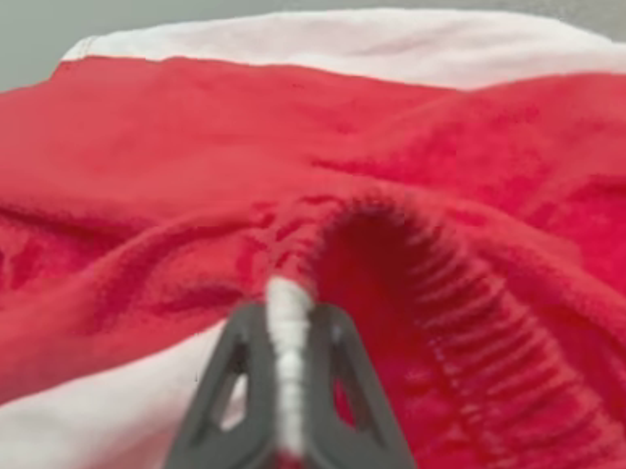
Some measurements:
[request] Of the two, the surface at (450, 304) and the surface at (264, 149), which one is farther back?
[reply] the surface at (264, 149)
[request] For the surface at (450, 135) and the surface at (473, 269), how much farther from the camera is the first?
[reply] 7.0 cm
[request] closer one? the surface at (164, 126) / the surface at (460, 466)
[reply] the surface at (460, 466)
